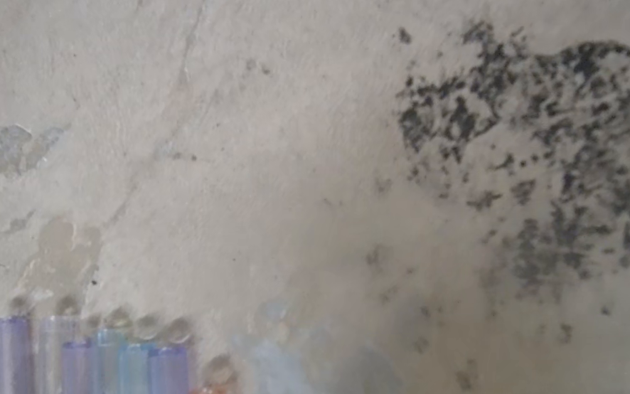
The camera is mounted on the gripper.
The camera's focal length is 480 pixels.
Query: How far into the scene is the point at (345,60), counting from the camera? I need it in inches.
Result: I'd say 4.8 inches.
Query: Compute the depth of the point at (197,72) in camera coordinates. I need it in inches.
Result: The depth is 5.4 inches.
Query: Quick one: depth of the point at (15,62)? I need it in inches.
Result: It's roughly 6.3 inches from the lens.
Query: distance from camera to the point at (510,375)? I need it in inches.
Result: The depth is 3.8 inches.
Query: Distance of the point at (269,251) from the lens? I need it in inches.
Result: The camera is 4.7 inches from the point at (269,251).
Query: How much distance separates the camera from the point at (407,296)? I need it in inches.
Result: Looks like 4.2 inches.
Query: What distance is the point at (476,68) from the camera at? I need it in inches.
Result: I'd estimate 4.4 inches.
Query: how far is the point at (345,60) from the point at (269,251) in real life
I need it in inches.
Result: That's roughly 1.8 inches.
